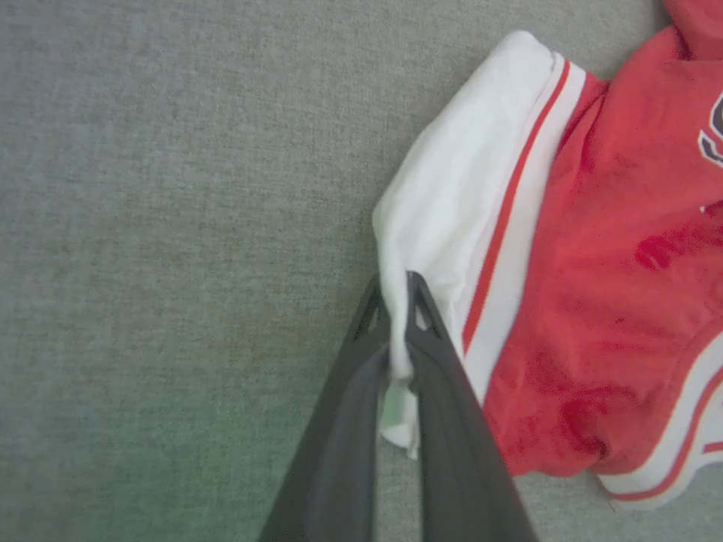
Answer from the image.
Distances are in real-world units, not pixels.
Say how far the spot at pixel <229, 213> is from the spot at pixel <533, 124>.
10.6 cm
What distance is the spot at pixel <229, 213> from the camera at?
10.6 cm
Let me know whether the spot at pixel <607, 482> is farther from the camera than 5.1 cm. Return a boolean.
true
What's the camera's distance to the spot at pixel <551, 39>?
14.7 cm
